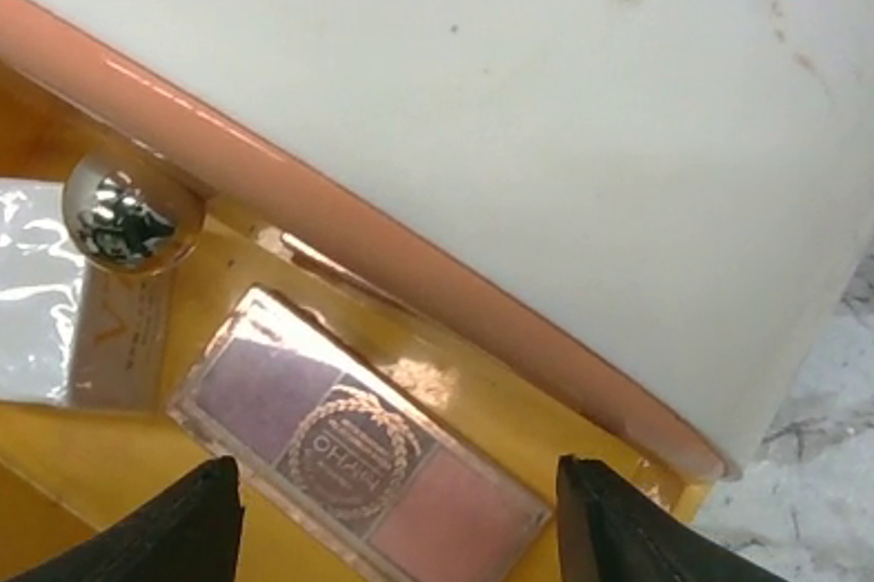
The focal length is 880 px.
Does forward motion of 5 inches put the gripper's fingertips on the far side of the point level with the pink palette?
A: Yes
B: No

A

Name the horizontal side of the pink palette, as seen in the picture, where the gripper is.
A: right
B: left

A

